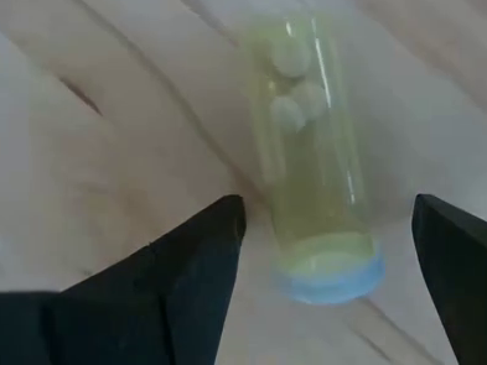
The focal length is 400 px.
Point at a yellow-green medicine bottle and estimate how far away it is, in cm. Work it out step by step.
Location: (329, 254)
Edges: (287, 16), (336, 303)
Size in pixels = sqrt((336 - 287)^2 + (303 - 16)^2) = 291 px
Real size ≈ 7.0 cm
Depth = focal length * real size / size in pixels = 400 * 7.0 / 291 = 9.6 cm
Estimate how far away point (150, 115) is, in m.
0.094
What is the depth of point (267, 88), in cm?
9.5
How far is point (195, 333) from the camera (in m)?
0.071
